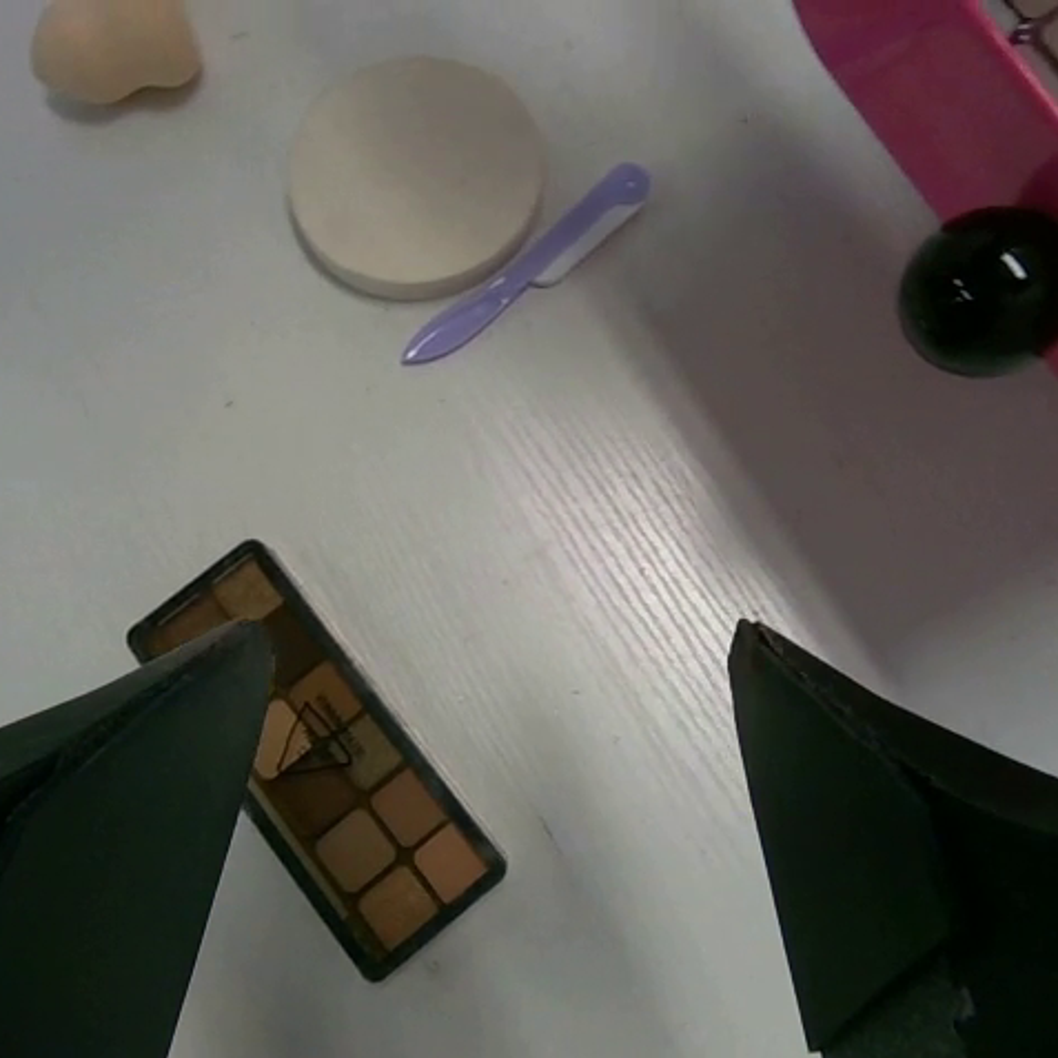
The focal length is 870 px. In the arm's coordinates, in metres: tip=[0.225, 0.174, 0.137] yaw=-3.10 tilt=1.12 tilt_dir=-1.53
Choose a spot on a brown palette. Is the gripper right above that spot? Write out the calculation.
Brown palette: pixel (369, 830)
Where the gripper would land: (518, 690)
Offset right in the picture ≈ -0.044 m
Offset up in the picture ≈ -0.042 m
Picture right, in the arm's axes = (cos(yaw), sin(yaw)) = (cos(-3.10), sin(-3.10)) = (-0.999, -0.042)
Picture up, in the arm's axes = (-sin(yaw), cos(yaw)) = (0.042, -0.999)
Move = offset right · picture right + offset up · picture up = -0.044 · (-0.999, -0.042) + (-0.042) · (0.042, -0.999) = (0.042, 0.044) m
Goal = tip + move = (0.225, 0.174) + (0.042, 0.044) = (0.267, 0.218) m
Distance to move = √(0.042² + 0.044²) = 0.061 m
Lined up (within 0.02 m)? 0.061 ≥ 0.02, so no
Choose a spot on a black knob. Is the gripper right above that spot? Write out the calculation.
Black knob: pixel (994, 287)
Where the gripper would land: (518, 690)
Offset right in the picture ≈ 0.091 m
Offset up in the picture ≈ 0.065 m
Picture right, in the arm's axes = (cos(yaw), sin(yaw)) = (cos(-3.10), sin(-3.10)) = (-0.999, -0.042)
Picture up, in the arm's axes = (-sin(yaw), cos(yaw)) = (0.042, -0.999)
Move = offset right · picture right + offset up · picture up = 0.091 · (-0.999, -0.042) + 0.065 · (0.042, -0.999) = (-0.088, -0.069) m
Goal = tip + move = (0.225, 0.174) + (-0.088, -0.069) = (0.137, 0.105) m
Distance to move = √((-0.088)² + (-0.069)²) = 0.112 m
Lined up (within 0.02 m)? 0.112 ≥ 0.02, so no
